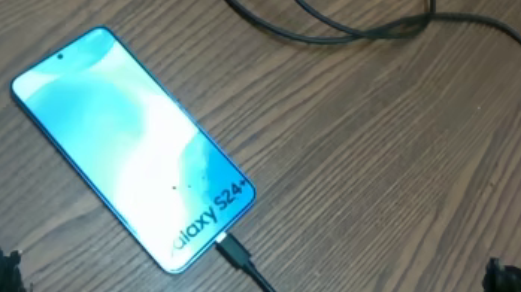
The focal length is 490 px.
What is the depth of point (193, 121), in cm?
31.7
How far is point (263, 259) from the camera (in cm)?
30.4
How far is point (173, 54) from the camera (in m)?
0.343
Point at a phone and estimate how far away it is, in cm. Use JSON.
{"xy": [172, 186], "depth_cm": 29.9}
